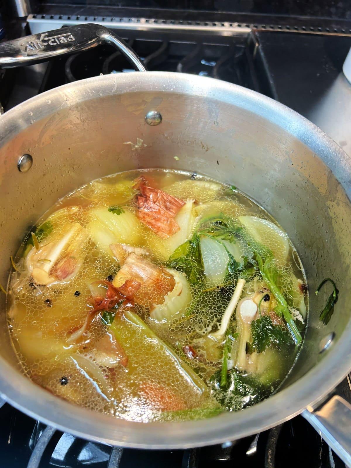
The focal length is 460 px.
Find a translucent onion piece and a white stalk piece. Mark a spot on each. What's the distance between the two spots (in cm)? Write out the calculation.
Translucent onion piece: pixel (113, 228), depth ≈ 35.7 cm
White stalk piece: pixel (229, 311), depth ≈ 31.3 cm
Difference across the image ≈ 10.1 cm
Depth difference = 35.7 − 31.3 = 4.4 cm
Total distance = √(difference across the image² + depth difference²) = √(10.1² + 4.4²) = 11.0 cm
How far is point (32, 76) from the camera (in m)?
0.432
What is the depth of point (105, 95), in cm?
32.5
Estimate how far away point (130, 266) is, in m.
0.328
